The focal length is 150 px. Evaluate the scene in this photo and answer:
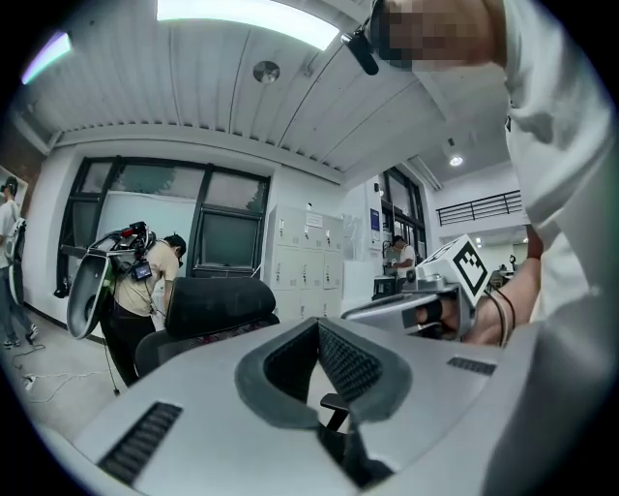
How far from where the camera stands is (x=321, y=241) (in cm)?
170.8

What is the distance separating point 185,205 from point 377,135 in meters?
2.778

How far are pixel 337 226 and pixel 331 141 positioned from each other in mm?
1216

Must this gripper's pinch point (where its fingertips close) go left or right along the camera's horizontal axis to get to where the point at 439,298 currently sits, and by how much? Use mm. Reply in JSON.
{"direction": "right", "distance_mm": 136}

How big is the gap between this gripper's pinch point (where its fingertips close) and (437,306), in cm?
13.6

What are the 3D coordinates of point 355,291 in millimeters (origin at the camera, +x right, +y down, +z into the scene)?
(592, 594, 1854)

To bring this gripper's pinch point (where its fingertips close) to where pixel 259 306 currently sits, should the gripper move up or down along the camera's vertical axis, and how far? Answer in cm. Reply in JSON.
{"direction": "down", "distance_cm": 15.8}

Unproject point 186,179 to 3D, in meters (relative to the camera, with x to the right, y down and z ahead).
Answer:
(-1.823, -0.978, 1.647)

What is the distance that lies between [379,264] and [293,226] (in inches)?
84.89

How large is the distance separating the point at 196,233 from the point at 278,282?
4.326ft

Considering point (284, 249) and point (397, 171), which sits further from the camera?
point (397, 171)

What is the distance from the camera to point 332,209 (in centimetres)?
241.6

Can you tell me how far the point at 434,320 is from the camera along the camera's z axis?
124 millimetres

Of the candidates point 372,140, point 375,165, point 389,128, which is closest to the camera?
point 389,128

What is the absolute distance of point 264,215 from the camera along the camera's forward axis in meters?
2.126

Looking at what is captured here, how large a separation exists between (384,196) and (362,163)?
217.6 centimetres

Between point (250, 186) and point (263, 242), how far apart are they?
94.8 centimetres

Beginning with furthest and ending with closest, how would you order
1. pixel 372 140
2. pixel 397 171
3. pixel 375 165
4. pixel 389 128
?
pixel 397 171, pixel 375 165, pixel 372 140, pixel 389 128

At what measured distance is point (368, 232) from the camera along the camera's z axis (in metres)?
2.769

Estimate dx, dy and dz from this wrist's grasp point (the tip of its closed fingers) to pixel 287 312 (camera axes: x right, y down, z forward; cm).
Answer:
(-24.6, 62.6, 131.1)

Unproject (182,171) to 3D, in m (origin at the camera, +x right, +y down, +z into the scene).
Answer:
(-1.914, -1.111, 1.620)

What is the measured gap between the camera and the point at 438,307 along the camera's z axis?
0.414 ft

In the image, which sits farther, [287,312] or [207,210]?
[207,210]

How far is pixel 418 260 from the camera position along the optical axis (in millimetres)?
2072

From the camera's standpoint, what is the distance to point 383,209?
3.681m

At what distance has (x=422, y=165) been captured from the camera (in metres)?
4.300

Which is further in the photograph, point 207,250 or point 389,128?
point 207,250
